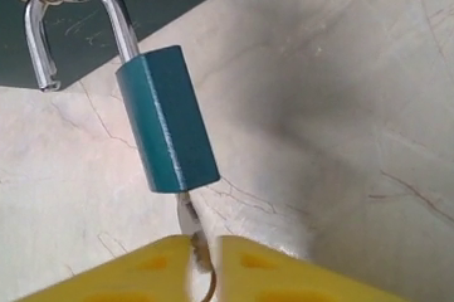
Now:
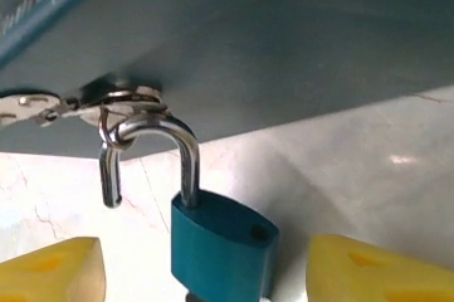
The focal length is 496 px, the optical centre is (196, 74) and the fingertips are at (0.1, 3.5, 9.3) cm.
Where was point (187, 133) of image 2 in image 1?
out of view
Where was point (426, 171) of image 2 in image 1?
[340, 0]
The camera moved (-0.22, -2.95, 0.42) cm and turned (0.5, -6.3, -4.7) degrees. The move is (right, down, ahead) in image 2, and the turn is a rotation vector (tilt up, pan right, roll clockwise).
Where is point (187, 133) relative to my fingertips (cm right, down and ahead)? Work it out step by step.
In image 1: out of view, so can't triangulate
Depth ~ 9.8 cm
Right of the camera = (x - centre x) * depth / focal length = (187 - 196) * 9.8 / 496 = -0.2 cm
Down from the camera = (y - centre y) * depth / focal length = (133 - 74) * 9.8 / 496 = 1.2 cm
From the fingertips = (right, down, depth) - fingertips = (-0.2, 1.2, 9.8) - (0.1, 3.5, 9.3) = (-0.3, -2.3, 0.5) cm
If I closed now, would that point be between the fingertips? no
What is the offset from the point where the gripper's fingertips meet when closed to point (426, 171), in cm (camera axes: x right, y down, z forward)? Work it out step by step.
In image 1: (340, 0)
Lens distortion: small
Corrected for the turn = (340, 0) rotated by (-0.5, 6.3, 4.7) degrees = (407, 16)
Shift in y = 16 - 171 = -155 px
Pixels from centre = 16 - 74 = -58 px
Depth = (focal length * move down - pixels from centre * move ahead) / shift = (496 * (-2.95) - (-58) * 0.42) / (-155) = (-1463.2 - (-24.36)) / (-155) = -1438.84 / (-155) = 9.3 cm
Right of the camera = (x - centre x) * depth / focal length = (426 - 196) * 9.3 / 496 = 4.3 cm
Down from the camera = (y - centre y) * depth / focal length = (171 - 74) * 9.3 / 496 = 1.8 cm
From the fingertips = (right, down, depth) - fingertips = (4.3, 1.8, 9.3) - (0.1, 3.5, 9.3) = (4.2, -1.7, 0.0) cm
If I closed now, would that point be between the fingertips? maybe
